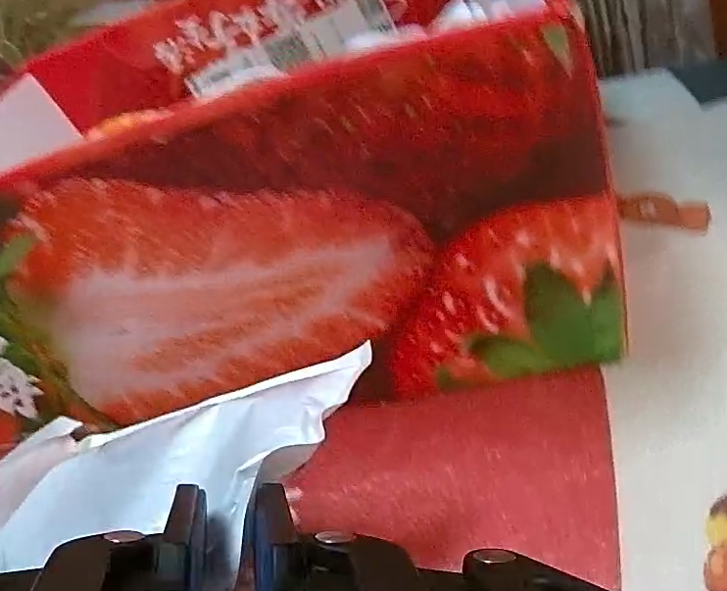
Where in the image do you see the strawberry box, and how far from the camera (in inches)? Not visible? Then just say "unknown". Answer: (264, 254), 9.4 inches
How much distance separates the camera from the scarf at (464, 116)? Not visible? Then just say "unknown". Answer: unknown
What is the true 3D distance from pixel (669, 122) to pixel (113, 561)? Answer: 15.1 inches
